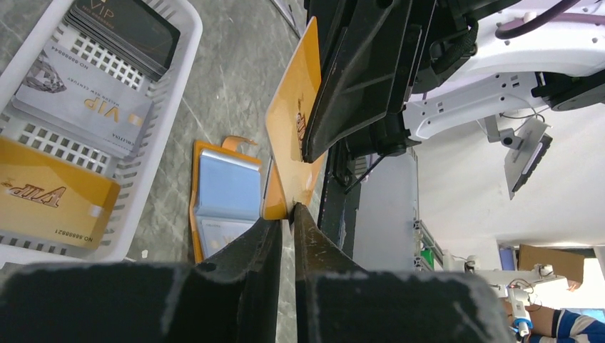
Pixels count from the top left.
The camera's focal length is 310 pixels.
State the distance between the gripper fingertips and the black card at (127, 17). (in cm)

27 cm from the fingertips.

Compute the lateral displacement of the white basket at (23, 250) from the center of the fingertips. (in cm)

About 16 cm to the left.

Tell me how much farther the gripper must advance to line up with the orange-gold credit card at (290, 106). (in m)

Estimated 0.01 m.

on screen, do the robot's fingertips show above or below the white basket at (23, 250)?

The robot's fingertips appear above the white basket at (23, 250) in the image.

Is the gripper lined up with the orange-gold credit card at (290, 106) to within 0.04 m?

no

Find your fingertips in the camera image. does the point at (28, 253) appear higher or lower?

In the camera image, the point at (28, 253) appears lower than the fingertips.

